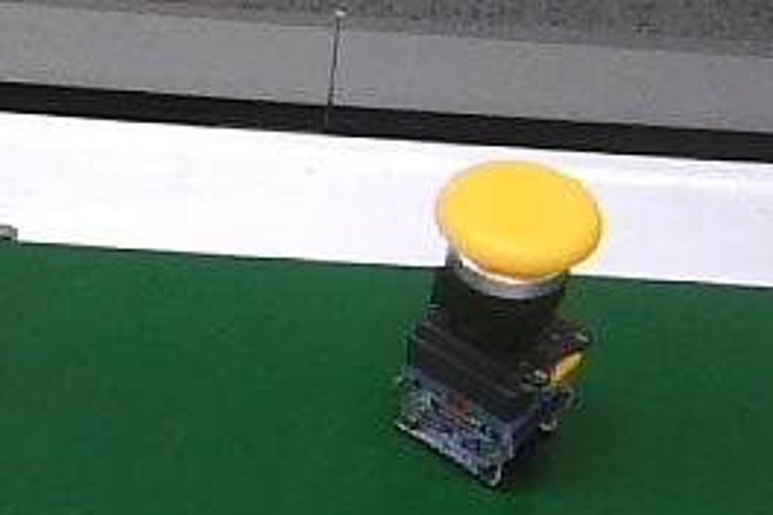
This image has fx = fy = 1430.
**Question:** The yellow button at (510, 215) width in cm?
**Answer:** 4 centimeters

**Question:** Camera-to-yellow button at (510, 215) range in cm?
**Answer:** 33 centimeters

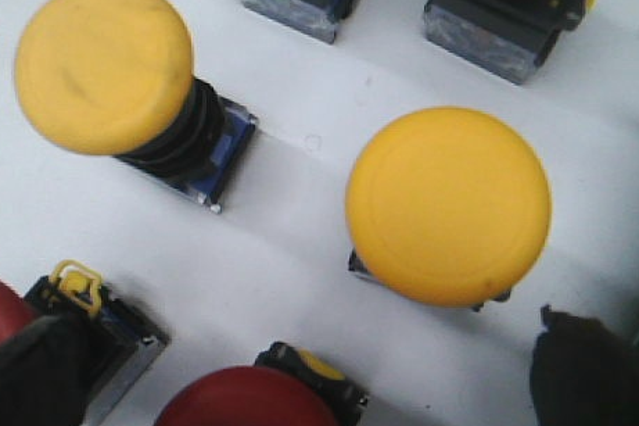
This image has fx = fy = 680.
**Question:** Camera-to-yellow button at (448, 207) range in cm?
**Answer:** 13 centimeters

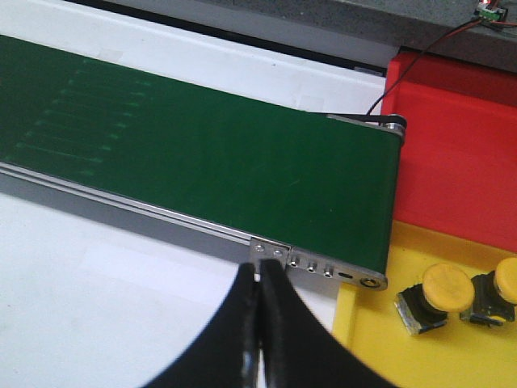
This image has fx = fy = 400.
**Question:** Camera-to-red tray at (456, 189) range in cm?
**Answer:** 44 centimeters

